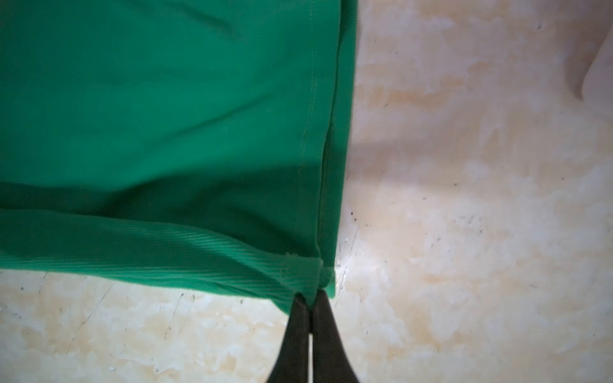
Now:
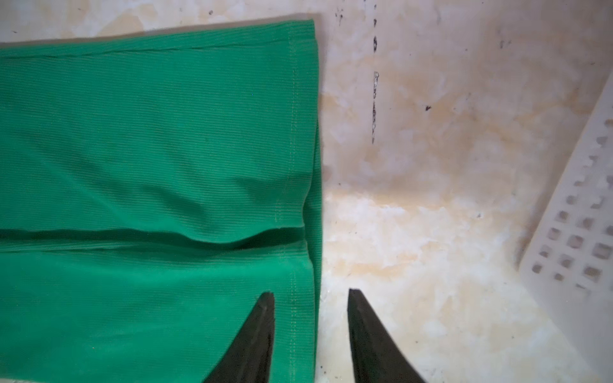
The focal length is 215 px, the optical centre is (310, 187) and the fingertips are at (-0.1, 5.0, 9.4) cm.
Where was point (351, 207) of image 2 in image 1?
[393, 21]
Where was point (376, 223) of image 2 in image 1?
[420, 40]
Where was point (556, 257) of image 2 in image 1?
out of view
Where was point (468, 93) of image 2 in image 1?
out of view
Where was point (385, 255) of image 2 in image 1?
[428, 80]
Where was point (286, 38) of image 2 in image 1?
out of view
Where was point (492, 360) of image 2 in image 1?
[537, 205]
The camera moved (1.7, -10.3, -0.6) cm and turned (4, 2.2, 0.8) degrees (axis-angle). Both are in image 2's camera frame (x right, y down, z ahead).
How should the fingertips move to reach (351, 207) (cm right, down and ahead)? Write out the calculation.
Same point in image 1: (393, 21)
Lens distortion: small
With the camera's turn undone = (393, 21) rotated by (-4, -2.2, -0.8) degrees = (378, 45)
Shift in y = 45 - 207 = -162 px
Pixels from centre = 45 - 187 = -142 px
Depth = (focal length * move down - pixels from centre * move ahead) / shift = (215 * (-10.3) - (-142) * (-0.6)) / (-162) = (-2214.5 - 85.2) / (-162) = -2299.7 / (-162) = 14.2 cm
Right of the camera = (x - centre x) * depth / focal length = (351 - 310) * 14.2 / 215 = 2.7 cm
Down from the camera = (y - centre y) * depth / focal length = (207 - 187) * 14.2 / 215 = 1.3 cm
From the fingertips = (right, down, depth) - fingertips = (2.7, 1.3, 14.2) - (-0.1, 5.0, 9.4) = (2.8, -3.7, 4.8) cm
Between the fingers? no
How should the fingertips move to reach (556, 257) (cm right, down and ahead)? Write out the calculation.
Same point in image 1: out of view, so can't triangulate
Depth by eye: about 12.0 cm
Right of the camera: about 13.8 cm
Down from the camera: about 3.7 cm
From the fingertips = (right, down, depth) - fingertips = (13.8, 3.7, 12.0) - (-0.1, 5.0, 9.4) = (13.9, -1.3, 2.6) cm
Between the fingers? no
